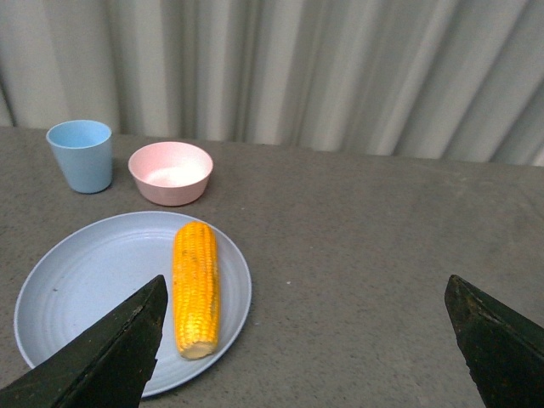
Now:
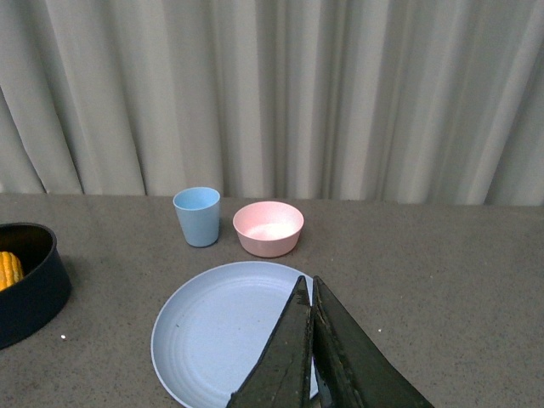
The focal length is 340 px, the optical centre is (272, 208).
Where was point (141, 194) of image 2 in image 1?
[7, 125]
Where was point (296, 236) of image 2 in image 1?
[204, 183]
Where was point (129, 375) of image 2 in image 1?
out of view
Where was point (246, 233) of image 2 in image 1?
[145, 178]
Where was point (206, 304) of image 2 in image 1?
[94, 262]
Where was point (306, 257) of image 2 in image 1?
[214, 206]
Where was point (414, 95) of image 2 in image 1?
[336, 33]
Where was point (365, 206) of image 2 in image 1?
[280, 152]
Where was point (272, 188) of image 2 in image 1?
[179, 126]
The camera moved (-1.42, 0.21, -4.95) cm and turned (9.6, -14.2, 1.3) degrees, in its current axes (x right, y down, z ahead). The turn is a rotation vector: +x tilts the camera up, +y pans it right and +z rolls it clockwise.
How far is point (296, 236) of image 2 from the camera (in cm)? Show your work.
Same point in image 1: (204, 183)
Lens distortion: small
With the camera's turn undone = (204, 183) rotated by (-9.6, 14.2, -1.3) degrees = (289, 241)
Disparity in x = 289 - 296 = -7 px, too small to triangulate
Estimated depth ≈ 55.3 cm
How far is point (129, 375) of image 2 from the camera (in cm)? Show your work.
Same point in image 1: out of view, so can't triangulate
Estimated depth ≈ 38.0 cm
